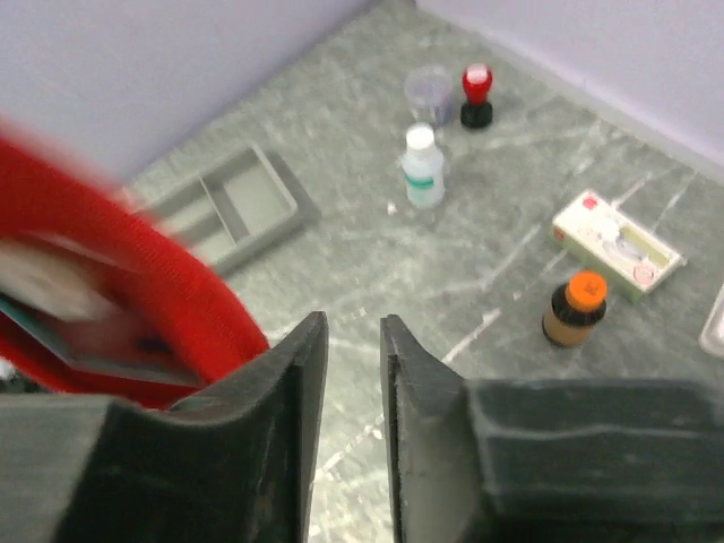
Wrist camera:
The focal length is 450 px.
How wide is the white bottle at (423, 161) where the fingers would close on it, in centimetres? 4.7 centimetres
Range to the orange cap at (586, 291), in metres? 0.356 metres
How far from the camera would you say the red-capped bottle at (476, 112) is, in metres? 0.552 metres
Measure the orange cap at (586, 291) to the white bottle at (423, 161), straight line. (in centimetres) 20.9 centimetres
